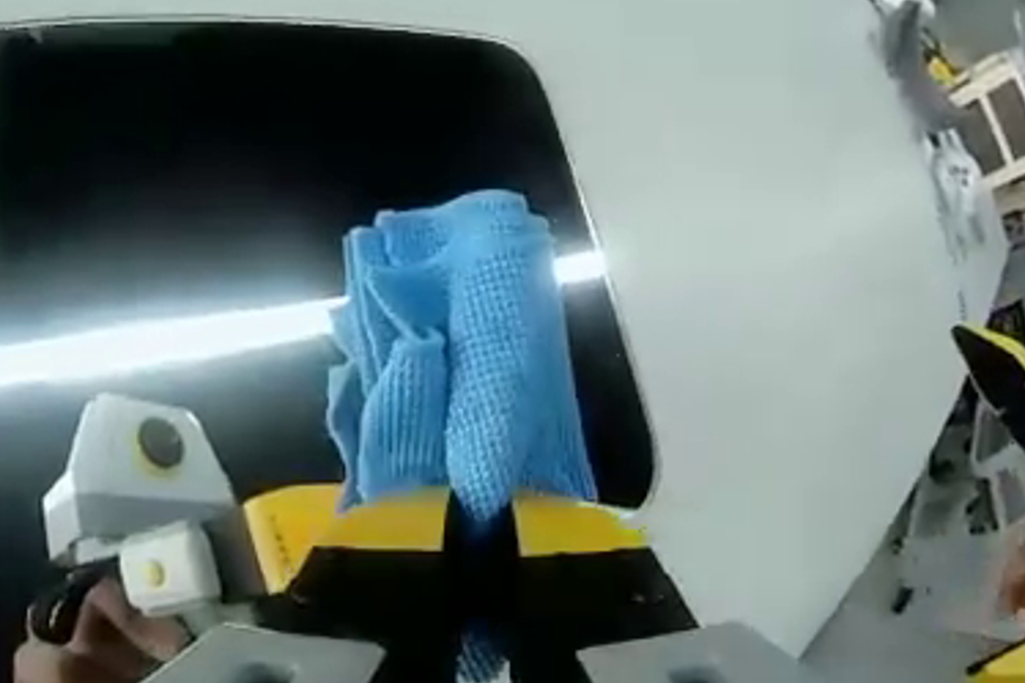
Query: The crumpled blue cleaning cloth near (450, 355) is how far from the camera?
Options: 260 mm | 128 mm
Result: 128 mm
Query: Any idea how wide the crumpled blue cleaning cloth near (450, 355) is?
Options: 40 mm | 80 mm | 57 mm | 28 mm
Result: 57 mm
